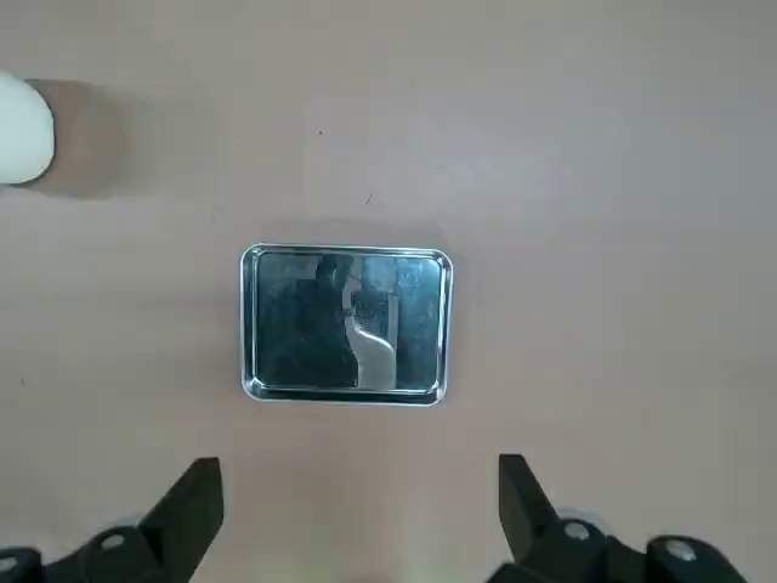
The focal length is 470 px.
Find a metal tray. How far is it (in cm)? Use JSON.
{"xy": [346, 324], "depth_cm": 60.9}
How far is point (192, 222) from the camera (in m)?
0.595
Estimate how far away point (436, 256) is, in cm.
59.6
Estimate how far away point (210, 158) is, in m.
0.584
